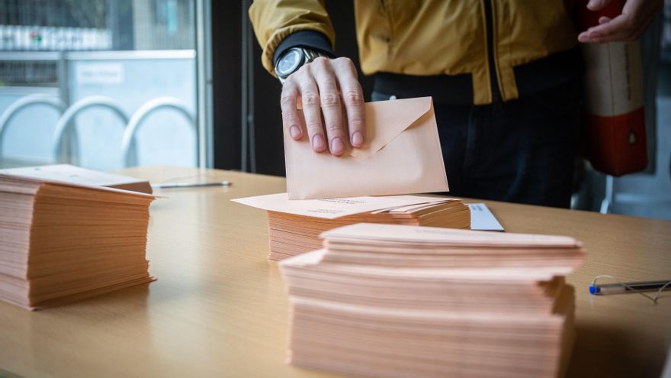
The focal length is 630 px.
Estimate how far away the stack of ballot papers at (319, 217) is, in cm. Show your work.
Endpoints: (268, 229), (468, 206)
Physical size ~ 24.3 cm
Apparent size = sqrt((468 - 268)**2 + (229 - 206)**2) = 201 px
Distance = focal length * physical size / apparent size = 630 * 24.3 / 201 = 76.2 cm
